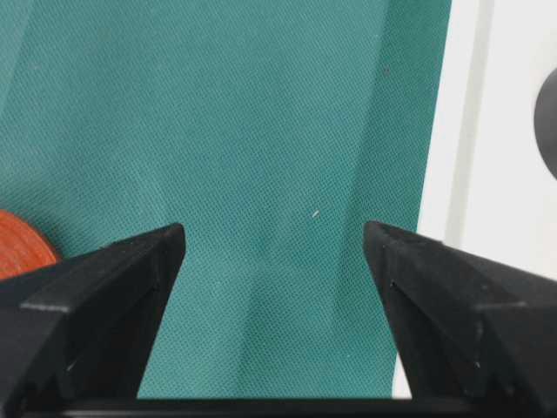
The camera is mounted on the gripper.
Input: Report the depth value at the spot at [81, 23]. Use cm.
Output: 21.9
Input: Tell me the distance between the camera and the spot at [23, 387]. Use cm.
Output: 7.8
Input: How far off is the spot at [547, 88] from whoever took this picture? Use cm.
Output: 25.8
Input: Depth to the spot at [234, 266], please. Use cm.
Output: 22.6
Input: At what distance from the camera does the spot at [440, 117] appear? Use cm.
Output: 20.7
